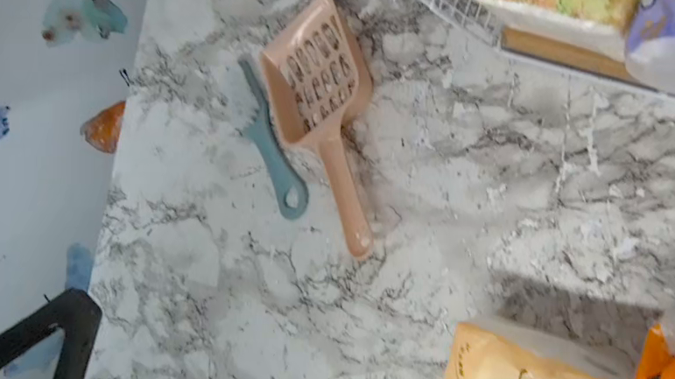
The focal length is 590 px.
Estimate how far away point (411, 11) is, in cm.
43.3
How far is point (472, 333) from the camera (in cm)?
30.5
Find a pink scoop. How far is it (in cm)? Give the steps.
Position in the image: (320, 87)
Endpoints: (301, 11), (359, 259)
Apparent size = √((359 - 301)² + (259 - 11)²) = 255 px
Real size ≈ 19.2 cm
Distance from the camera = focal length · real size / apparent size = 590 · 19.2 / 255 = 44.4 cm
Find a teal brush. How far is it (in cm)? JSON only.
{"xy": [265, 140], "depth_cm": 49.4}
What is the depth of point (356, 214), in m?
0.397
